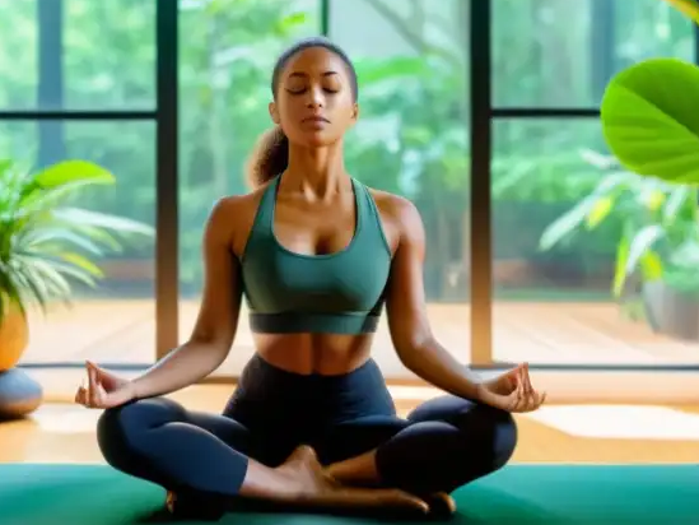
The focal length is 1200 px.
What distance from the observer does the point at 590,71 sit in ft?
15.0

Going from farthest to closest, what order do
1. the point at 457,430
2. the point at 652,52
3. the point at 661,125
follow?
the point at 652,52 > the point at 661,125 > the point at 457,430

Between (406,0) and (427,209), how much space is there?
0.81m

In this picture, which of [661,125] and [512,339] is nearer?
[661,125]

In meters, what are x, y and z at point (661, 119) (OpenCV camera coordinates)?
(1.00, -0.46, 3.83)

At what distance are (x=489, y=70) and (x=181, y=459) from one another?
8.33 ft

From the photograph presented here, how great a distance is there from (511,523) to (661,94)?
1808 mm

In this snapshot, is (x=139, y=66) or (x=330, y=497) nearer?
(x=330, y=497)

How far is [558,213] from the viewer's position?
4601 mm

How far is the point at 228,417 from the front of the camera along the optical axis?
2.67m

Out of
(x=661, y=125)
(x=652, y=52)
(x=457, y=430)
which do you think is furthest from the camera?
(x=652, y=52)

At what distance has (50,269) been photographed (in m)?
4.09

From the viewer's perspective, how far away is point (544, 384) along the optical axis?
4.50 meters

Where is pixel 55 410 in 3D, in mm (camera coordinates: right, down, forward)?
(-1011, 508, 4141)

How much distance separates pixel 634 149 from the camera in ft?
12.8

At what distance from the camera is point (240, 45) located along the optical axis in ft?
15.1

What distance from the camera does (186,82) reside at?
4.61 metres

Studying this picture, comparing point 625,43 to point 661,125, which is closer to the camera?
point 661,125

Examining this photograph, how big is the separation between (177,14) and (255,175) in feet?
6.17

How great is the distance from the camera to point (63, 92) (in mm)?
4595

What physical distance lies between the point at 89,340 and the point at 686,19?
8.63 feet

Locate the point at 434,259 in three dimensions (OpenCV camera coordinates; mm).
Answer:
(331, -14, 4641)

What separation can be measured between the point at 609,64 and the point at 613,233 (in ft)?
2.14
